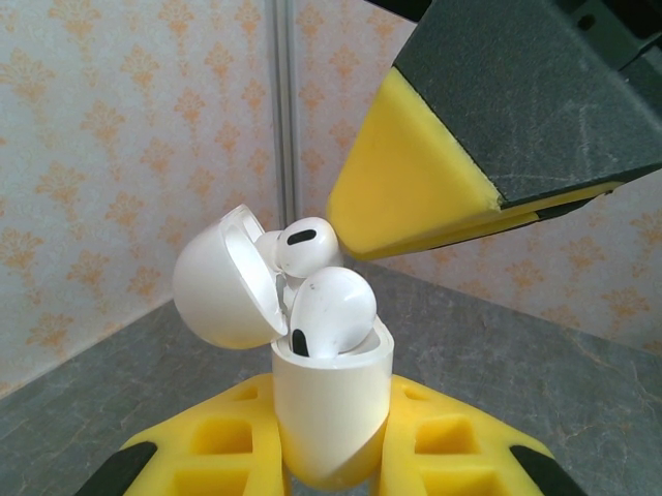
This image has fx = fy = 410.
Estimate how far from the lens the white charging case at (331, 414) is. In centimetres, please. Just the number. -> 6.2
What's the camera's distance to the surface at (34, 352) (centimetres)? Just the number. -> 53.3
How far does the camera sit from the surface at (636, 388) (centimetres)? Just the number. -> 49.9
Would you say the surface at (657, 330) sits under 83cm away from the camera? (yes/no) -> Yes
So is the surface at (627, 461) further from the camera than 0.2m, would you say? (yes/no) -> Yes
